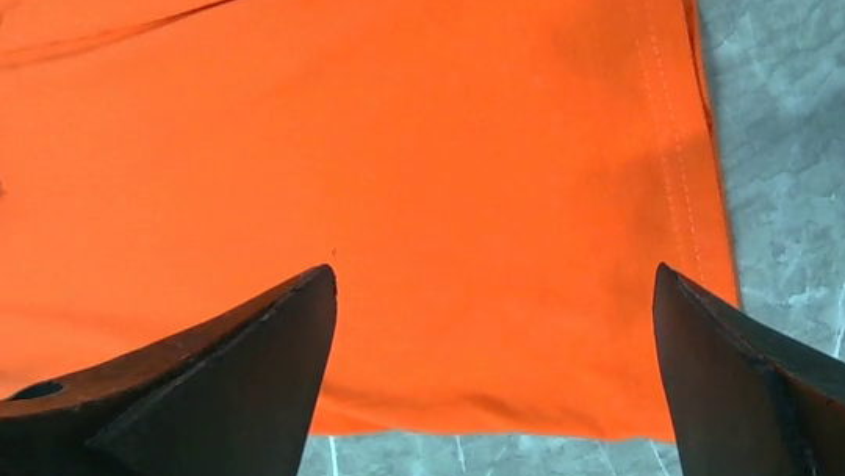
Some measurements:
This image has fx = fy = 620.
**Left or right: which way must the jaws travel to line up with the orange cloth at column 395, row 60? Answer in a sentence.**
To reach the orange cloth, the hand has to go left.

**Quick check: fingertips to the orange cloth, along the approach axis, how far? Answer in a sentence.**
Along where the gripper points, the separation between its tips and the orange cloth is 119 millimeters.

